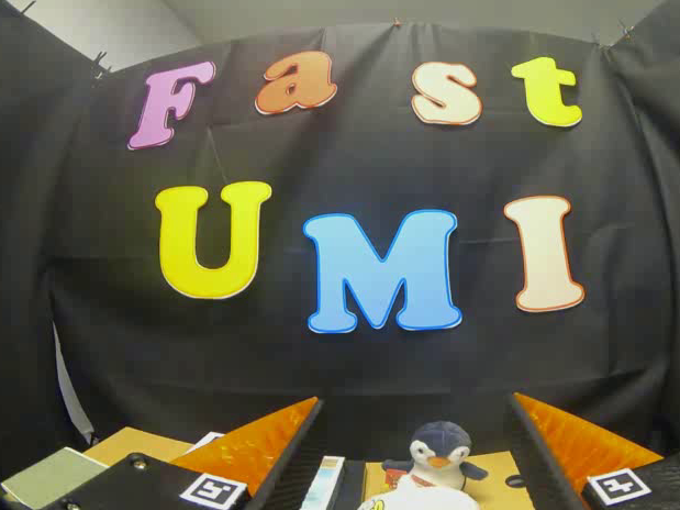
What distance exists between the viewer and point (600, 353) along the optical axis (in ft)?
2.102

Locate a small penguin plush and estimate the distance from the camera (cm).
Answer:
(437,456), 45.5 cm

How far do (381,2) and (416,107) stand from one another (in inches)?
38.71

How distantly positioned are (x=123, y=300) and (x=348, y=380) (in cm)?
68.3

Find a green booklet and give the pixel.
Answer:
[54, 477]

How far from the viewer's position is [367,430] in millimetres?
753

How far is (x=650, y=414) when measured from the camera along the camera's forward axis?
0.528m

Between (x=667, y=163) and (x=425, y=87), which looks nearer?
(x=667, y=163)

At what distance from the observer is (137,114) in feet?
3.201

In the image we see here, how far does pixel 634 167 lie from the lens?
65.6 centimetres

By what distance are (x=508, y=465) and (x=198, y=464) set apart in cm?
77.7

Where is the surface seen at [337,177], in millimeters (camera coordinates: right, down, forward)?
(-10, -209, 840)

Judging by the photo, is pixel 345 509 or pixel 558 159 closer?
pixel 345 509

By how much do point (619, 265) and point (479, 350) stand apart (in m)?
0.407

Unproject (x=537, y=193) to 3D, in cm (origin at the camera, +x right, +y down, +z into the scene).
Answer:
(46.0, -17.1, 75.0)

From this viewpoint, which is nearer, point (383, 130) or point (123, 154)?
point (383, 130)

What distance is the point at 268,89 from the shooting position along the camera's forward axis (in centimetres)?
91.4

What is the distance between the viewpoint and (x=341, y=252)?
0.813 meters

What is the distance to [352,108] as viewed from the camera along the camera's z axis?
861 mm
